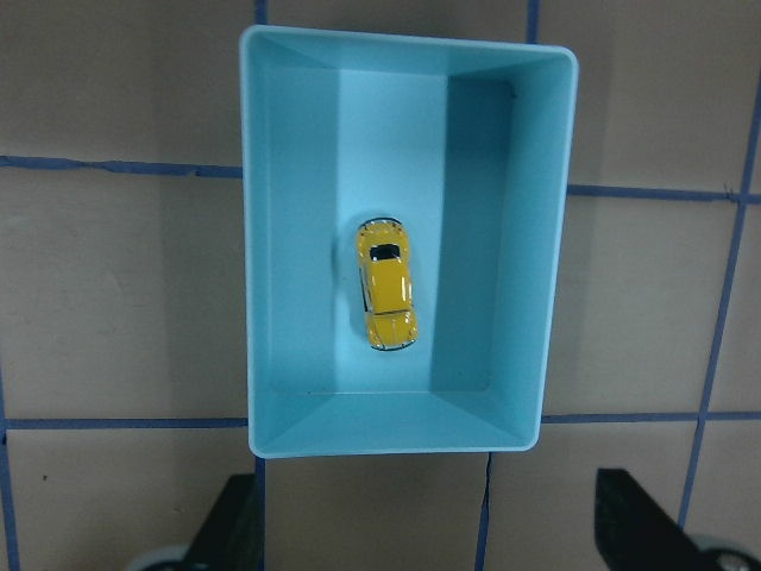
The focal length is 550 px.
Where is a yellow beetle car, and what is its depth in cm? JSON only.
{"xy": [382, 237], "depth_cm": 48.9}
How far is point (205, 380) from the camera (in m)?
0.53
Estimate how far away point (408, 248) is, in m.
0.50
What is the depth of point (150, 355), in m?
0.52
